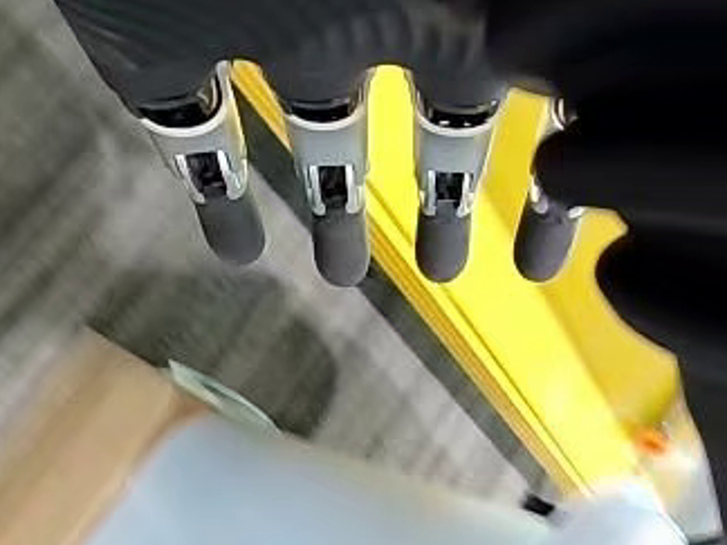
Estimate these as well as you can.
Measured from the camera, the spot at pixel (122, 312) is 61.5 centimeters away.
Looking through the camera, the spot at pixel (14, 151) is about 56.8 centimeters away.
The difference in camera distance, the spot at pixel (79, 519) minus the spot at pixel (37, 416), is -12.5 centimeters.
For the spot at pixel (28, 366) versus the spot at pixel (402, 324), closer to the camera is the spot at pixel (28, 366).
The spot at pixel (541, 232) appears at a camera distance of 16.7 centimeters.
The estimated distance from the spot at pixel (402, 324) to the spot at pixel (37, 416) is 41.0 centimeters.
